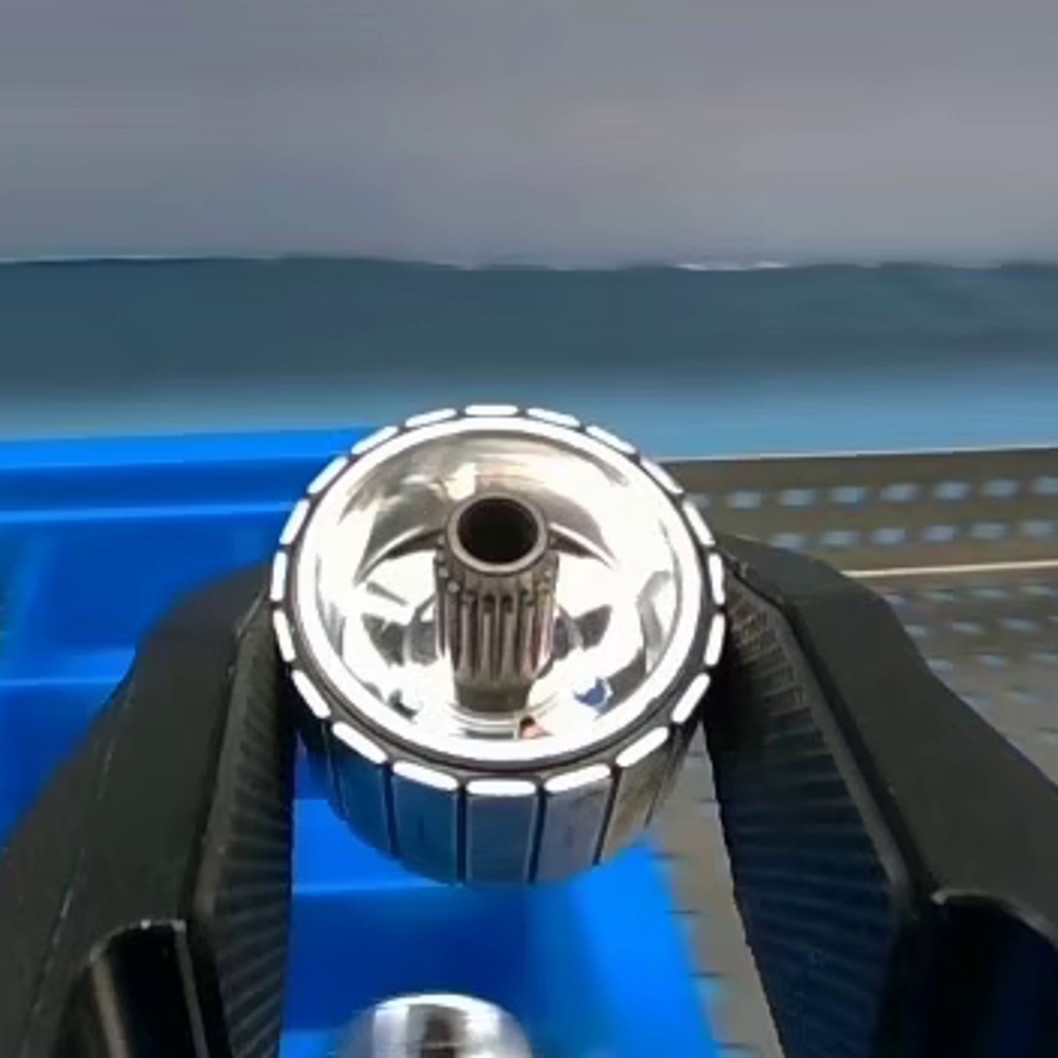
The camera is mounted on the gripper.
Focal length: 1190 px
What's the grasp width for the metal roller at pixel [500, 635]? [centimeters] roughly 3.1 centimeters
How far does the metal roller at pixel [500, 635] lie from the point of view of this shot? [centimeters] 8.1 centimeters from the camera.
